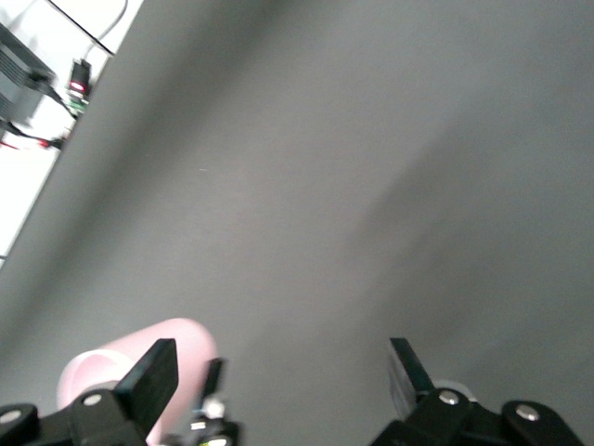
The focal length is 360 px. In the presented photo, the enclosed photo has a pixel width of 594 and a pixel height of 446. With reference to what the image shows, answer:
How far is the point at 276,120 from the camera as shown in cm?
59.7

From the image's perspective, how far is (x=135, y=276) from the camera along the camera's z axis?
2.378 ft

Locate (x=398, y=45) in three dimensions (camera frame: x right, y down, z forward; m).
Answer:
(0.149, -0.269, 0.536)

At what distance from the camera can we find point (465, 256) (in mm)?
597

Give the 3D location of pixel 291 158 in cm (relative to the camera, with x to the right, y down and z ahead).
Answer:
(-1.3, -11.1, 60.8)

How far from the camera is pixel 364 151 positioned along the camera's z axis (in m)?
0.584

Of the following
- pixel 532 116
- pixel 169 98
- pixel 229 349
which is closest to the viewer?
pixel 532 116

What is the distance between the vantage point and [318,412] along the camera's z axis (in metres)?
0.727

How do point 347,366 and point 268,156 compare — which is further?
point 347,366

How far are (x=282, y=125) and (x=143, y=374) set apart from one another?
20.58 inches

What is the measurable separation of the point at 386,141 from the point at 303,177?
5.83 inches

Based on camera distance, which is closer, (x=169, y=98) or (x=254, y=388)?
(x=169, y=98)

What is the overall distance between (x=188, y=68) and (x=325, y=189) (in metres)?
0.307

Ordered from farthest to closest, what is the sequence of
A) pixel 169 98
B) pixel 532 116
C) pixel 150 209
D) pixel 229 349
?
pixel 229 349, pixel 150 209, pixel 169 98, pixel 532 116

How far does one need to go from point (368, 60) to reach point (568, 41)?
0.275 m

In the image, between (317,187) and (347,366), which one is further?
(347,366)

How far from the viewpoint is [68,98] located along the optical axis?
64.7 cm

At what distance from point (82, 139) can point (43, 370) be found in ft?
1.857

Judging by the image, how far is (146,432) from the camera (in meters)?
0.123

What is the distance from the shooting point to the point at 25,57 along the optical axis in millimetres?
612

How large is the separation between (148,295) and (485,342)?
649 millimetres

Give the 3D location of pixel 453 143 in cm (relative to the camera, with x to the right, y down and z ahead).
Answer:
(24.0, -12.6, 55.6)

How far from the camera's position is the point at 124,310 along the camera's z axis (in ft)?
2.465
